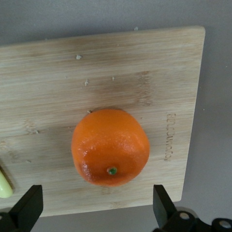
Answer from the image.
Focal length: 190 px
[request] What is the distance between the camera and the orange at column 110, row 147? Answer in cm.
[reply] Around 15.5 centimetres
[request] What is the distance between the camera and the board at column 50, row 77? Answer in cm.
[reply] Around 17.5 centimetres
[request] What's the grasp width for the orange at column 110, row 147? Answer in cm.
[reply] Around 7.2 centimetres
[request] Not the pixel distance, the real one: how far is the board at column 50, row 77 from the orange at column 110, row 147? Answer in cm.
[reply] Around 8.6 centimetres
